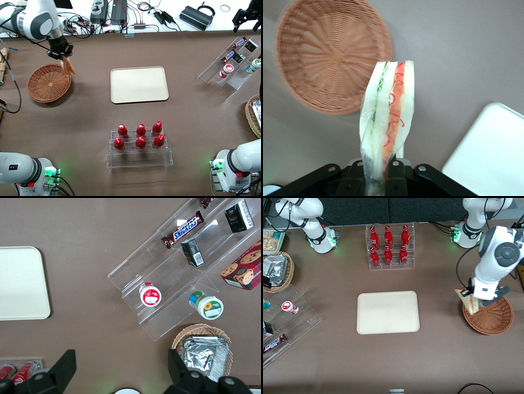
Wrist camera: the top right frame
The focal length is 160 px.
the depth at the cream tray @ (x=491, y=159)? 44.0 cm.
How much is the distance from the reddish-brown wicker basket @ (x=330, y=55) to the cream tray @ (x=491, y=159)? 52.5 cm.
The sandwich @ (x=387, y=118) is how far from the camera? 14.4 cm.
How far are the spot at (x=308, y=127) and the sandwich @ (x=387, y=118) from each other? 42.7 cm.
